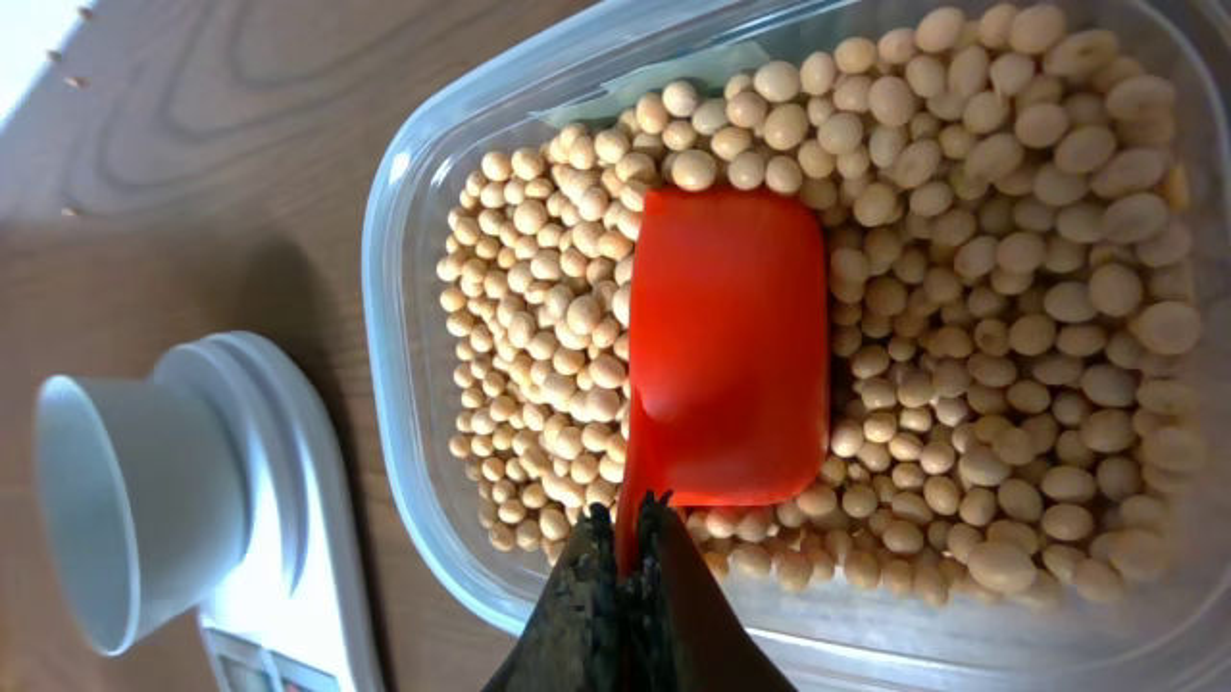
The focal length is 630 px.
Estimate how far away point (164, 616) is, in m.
0.251
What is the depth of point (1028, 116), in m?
0.087
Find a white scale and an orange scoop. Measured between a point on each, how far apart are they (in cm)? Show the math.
White scale: pixel (283, 612), depth ≈ 29.4 cm
Orange scoop: pixel (728, 348), depth ≈ 10.2 cm
Offset in the image plane ≈ 21.5 cm
Depth offset = 29.4 - 10.2 = 19.2 cm
Total distance = √(offset in the image plane² + depth offset²) = √(21.5² + 19.2²) = 28.8 cm
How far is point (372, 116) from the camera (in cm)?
25.6
